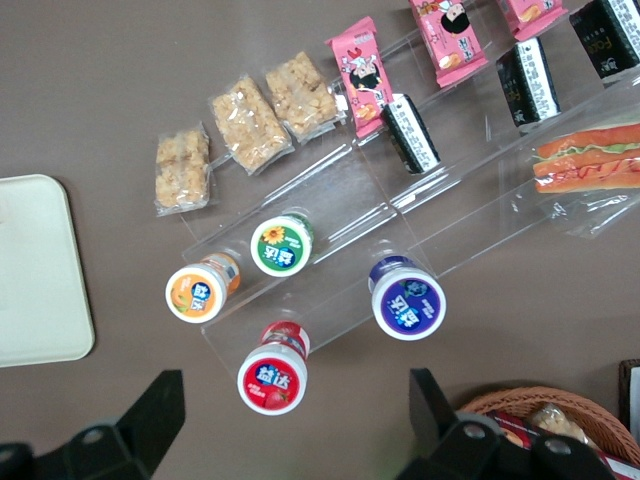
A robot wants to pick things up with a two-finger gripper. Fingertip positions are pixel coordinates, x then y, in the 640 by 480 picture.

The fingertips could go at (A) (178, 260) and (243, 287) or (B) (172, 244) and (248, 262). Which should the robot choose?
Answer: A

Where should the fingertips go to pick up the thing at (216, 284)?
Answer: [[182, 257], [227, 317]]

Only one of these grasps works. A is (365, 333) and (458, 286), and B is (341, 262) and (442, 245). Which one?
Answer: A

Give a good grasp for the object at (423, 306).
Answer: [[363, 317], [443, 273]]

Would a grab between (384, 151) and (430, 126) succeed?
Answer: Yes

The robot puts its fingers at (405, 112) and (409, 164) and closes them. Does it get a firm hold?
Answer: No

